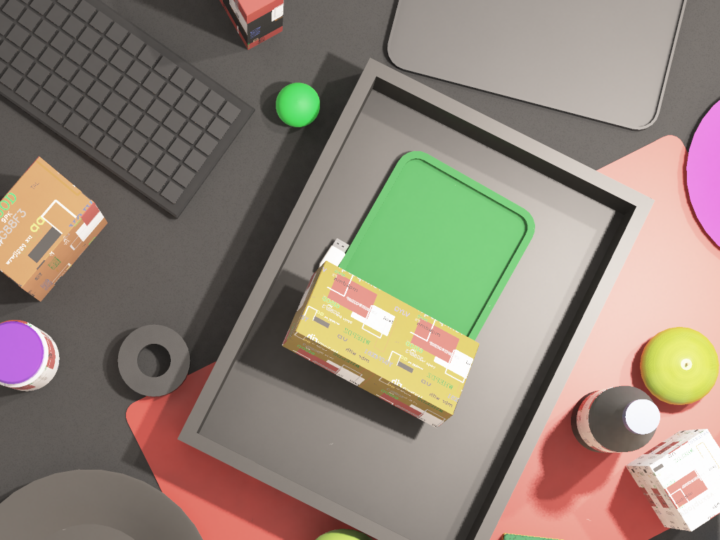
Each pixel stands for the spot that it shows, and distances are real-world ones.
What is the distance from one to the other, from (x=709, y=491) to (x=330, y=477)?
36.3 cm

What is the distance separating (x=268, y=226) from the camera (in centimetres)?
212.0

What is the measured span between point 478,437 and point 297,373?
18.4 centimetres

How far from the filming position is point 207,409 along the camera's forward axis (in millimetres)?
2026

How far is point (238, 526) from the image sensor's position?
6.865 ft

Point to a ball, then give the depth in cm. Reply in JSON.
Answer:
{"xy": [297, 105], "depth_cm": 208.9}

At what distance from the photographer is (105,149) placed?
210.3cm

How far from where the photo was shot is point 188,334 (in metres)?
2.108

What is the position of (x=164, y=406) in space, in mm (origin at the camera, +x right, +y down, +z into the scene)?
(-187, 131, 2099)

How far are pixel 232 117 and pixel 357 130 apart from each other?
12.2 cm

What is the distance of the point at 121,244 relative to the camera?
2.112 meters

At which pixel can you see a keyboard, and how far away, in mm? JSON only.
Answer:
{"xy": [117, 95], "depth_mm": 2108}

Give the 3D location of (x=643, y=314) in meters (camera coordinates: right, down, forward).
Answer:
(0.275, 0.043, 2.127)

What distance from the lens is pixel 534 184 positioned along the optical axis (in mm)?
2131

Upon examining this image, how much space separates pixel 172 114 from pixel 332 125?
0.155 m

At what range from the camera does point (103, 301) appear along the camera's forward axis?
82.94 inches
